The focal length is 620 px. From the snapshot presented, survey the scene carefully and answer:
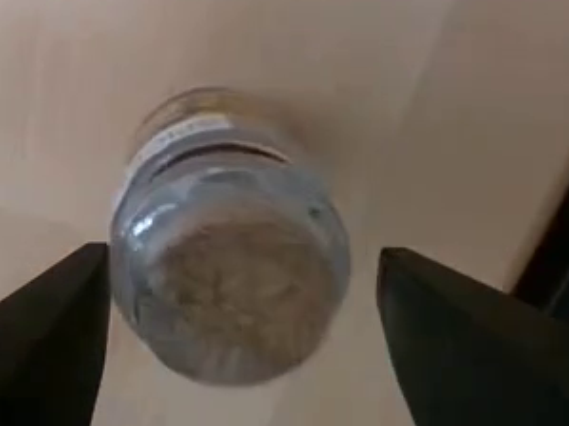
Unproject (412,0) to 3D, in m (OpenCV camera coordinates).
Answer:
(0.027, -0.045, 0.135)

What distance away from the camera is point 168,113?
5.20 inches

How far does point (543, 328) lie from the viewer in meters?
0.081

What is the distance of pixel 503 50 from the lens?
142mm

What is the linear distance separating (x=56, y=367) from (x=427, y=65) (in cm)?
10.3

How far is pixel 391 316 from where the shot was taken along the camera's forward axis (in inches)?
4.16

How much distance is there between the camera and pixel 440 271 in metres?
0.100

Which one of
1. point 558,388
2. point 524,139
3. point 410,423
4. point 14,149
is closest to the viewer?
point 558,388

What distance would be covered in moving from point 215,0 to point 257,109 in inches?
0.99

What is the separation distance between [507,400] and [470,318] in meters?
0.010

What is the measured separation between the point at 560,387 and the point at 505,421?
11 millimetres

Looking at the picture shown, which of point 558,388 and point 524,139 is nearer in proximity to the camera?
point 558,388

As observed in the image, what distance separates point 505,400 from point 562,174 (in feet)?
0.301

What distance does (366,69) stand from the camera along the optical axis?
13.9 centimetres

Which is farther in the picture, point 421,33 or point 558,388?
point 421,33

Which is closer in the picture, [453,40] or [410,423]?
[453,40]

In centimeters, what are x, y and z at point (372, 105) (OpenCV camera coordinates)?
(1.9, -2.4, 14.2)

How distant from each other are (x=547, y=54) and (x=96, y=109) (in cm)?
9.9

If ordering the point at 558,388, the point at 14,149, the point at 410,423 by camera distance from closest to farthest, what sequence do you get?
1. the point at 558,388
2. the point at 14,149
3. the point at 410,423

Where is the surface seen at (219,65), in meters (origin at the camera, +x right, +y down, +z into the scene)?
(-0.014, -0.032, 0.133)

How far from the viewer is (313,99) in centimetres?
13.9

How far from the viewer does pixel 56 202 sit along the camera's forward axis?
136 millimetres

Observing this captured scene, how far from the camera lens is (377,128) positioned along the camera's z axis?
144 millimetres
